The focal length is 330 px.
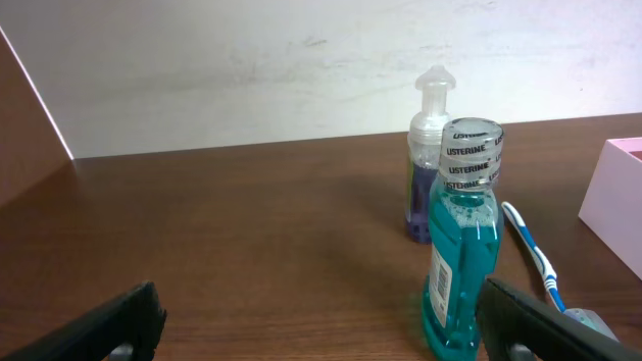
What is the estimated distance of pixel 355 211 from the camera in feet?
1.36

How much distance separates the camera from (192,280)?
1.124 feet

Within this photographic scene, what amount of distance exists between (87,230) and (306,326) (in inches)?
13.86

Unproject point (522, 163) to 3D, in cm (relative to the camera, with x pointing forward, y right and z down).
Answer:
(46.8, 28.6, -2.4)

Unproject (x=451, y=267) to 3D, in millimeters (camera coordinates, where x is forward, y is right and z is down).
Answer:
(192, 76, 51)

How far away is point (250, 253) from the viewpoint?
370mm

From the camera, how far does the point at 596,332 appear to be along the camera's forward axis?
0.206ft

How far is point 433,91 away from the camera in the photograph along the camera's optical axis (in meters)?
0.31

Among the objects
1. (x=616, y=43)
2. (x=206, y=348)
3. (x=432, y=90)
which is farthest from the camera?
(x=616, y=43)

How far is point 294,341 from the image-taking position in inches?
10.64

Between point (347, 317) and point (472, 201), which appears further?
point (347, 317)

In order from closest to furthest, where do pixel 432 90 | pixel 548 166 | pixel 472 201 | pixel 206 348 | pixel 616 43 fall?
pixel 472 201
pixel 206 348
pixel 432 90
pixel 548 166
pixel 616 43

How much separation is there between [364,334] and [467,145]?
0.584ft

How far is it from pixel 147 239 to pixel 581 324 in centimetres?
44.4

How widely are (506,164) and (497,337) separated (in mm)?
447

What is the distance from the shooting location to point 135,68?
0.58 meters

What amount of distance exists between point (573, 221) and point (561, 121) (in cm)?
30.6

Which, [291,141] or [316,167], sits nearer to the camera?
[316,167]

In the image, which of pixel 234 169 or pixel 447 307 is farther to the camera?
pixel 234 169

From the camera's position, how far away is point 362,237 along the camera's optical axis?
0.37m

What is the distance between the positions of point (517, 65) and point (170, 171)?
616 mm

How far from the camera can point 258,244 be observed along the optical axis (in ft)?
1.25

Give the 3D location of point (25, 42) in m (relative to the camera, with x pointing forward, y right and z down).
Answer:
(0.572, -0.513, -0.240)
